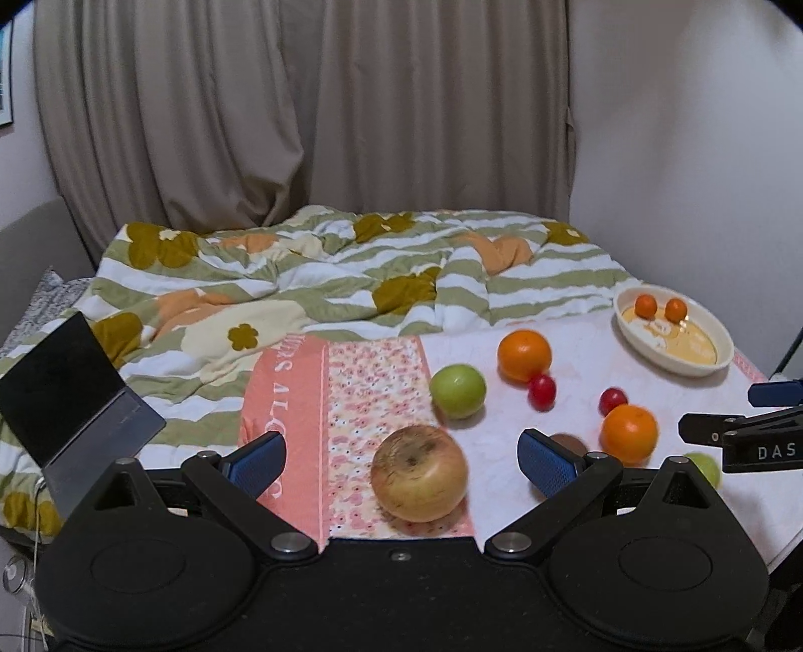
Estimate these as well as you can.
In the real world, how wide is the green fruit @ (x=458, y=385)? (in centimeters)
Width-wise, the green fruit @ (x=458, y=385) comes in at 5.0 cm.
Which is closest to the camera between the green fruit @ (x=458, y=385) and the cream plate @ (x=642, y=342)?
Between the green fruit @ (x=458, y=385) and the cream plate @ (x=642, y=342), the one that comes first in depth is the green fruit.
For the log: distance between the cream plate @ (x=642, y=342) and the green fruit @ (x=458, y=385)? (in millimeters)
Between the cream plate @ (x=642, y=342) and the green fruit @ (x=458, y=385), the distance is 249 mm.
